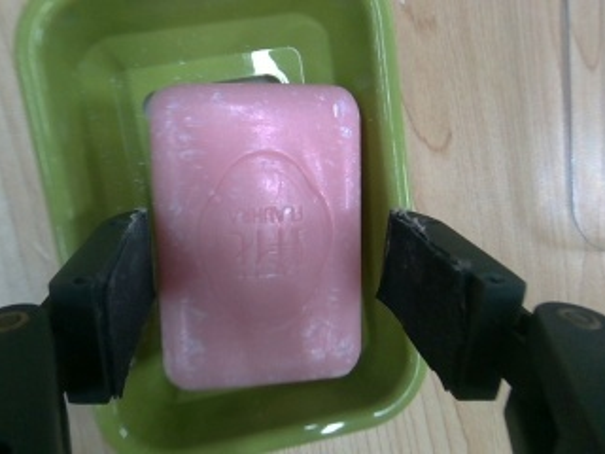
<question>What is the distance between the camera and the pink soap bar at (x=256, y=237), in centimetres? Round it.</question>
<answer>around 9 cm</answer>
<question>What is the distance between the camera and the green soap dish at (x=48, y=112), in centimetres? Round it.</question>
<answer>around 9 cm</answer>
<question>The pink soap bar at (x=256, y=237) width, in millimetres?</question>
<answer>around 44 mm</answer>
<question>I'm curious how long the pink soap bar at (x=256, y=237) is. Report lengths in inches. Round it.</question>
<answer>around 3 in</answer>
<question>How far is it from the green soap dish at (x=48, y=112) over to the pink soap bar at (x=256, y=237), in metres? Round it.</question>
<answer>around 0.06 m</answer>
